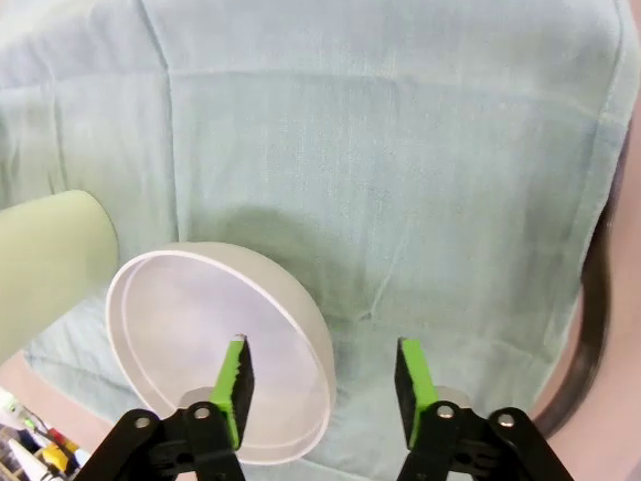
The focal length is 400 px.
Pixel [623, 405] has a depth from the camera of 6.5 inches.
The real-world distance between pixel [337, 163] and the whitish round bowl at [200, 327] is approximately 4.1 inches.
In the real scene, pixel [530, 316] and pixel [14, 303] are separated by 9.3 inches, point to point.
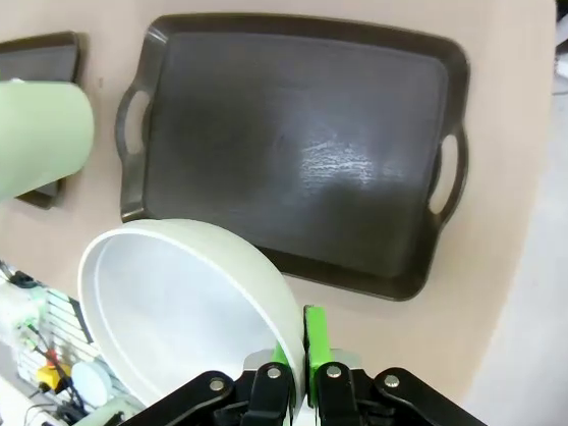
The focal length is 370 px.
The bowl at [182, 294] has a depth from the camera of 6.4 inches.
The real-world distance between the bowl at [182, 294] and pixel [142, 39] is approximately 17.0 inches.
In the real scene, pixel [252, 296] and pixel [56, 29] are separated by 25.4 inches, point to point.
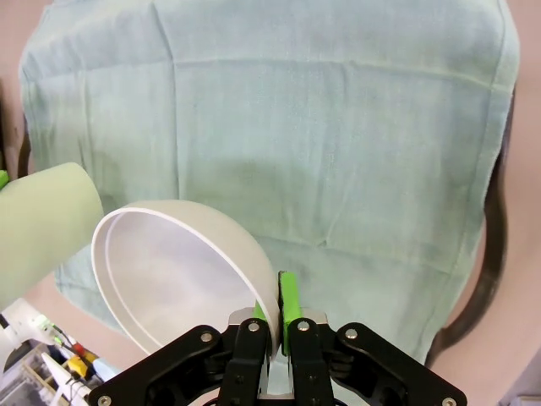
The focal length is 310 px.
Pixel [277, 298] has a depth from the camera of 5.1 inches.
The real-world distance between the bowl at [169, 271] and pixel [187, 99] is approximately 4.2 inches.
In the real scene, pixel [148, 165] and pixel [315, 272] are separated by 5.6 inches, point to point.
